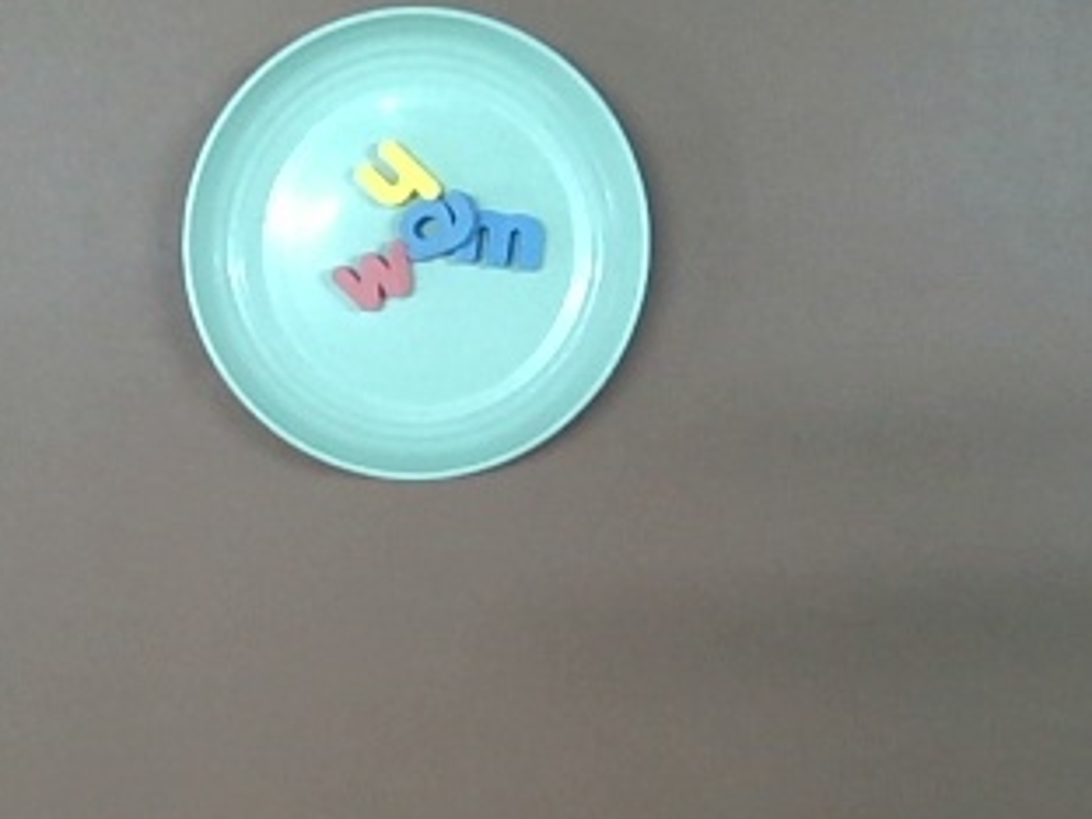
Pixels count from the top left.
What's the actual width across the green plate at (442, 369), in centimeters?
19.9 centimeters
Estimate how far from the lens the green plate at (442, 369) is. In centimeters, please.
60.6 centimeters
